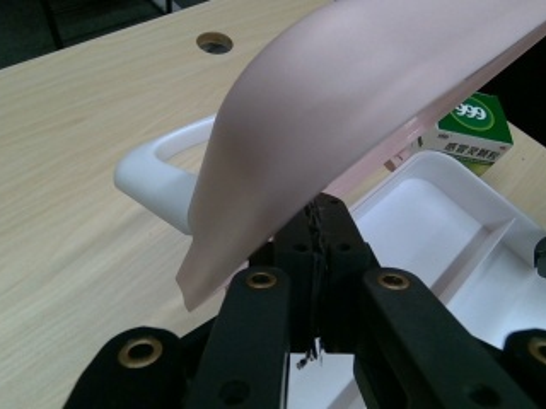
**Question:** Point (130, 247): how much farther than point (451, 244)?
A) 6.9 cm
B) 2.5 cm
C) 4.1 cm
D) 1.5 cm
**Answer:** A)

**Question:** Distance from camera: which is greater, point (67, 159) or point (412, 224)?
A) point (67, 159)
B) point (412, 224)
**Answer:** A)

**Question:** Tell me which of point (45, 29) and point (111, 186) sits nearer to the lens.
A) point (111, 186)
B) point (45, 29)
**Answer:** A)

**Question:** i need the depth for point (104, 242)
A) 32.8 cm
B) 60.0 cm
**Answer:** A)

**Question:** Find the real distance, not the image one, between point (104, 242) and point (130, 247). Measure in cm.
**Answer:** 2.3 cm

